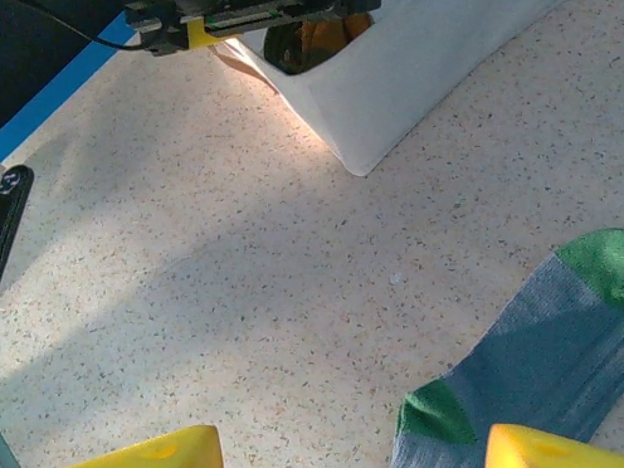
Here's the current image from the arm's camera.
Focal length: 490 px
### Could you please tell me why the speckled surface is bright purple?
The speckled surface isn't purple; it is a pale beige.

### What left-right shift would put the TCP in line with the blue-grey sock at (546, 364)?
To be in line with the blue-grey sock at (546, 364), the fingertips should slide 11.4 cm right.

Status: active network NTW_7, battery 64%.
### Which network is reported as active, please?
NTW_7

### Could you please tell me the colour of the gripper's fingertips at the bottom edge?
Yellow

### How much more must the gripper move forward for its fingers to be level with the blue-grey sock at (546, 364)?
Only counting the approach direction, the blue-grey sock at (546, 364) is forward of the fingertip plane by 16.4 cm.

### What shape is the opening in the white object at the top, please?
Rounded, like an oval

